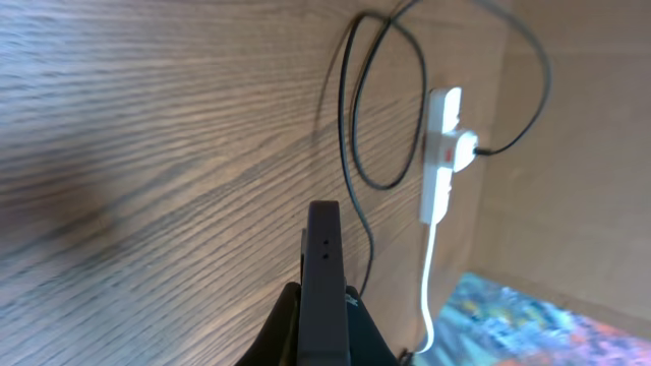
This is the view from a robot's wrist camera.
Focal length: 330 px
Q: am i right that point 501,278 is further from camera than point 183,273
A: yes
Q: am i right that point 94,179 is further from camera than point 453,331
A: no
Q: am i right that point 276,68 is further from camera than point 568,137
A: no
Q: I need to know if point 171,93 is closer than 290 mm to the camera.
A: yes
